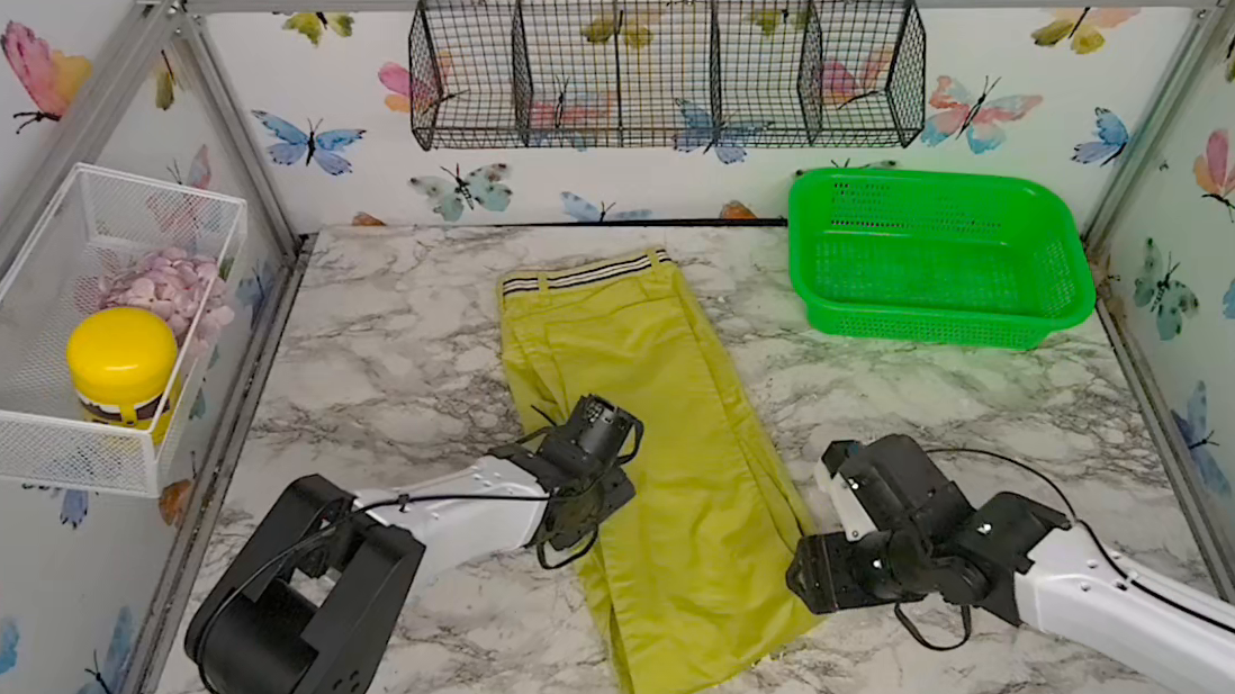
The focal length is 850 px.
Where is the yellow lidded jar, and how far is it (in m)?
(119, 361), 0.643 m
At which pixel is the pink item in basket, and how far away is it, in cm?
(182, 287), 70.1 cm
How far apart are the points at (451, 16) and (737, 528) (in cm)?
65.4
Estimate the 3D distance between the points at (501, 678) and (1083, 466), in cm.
70.4
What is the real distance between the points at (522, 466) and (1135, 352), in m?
0.91
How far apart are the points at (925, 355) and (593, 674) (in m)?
0.58
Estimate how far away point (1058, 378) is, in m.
1.08
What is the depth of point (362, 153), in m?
1.16
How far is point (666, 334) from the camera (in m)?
1.10
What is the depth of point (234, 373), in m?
1.14
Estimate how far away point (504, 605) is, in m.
0.90
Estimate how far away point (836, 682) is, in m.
0.85
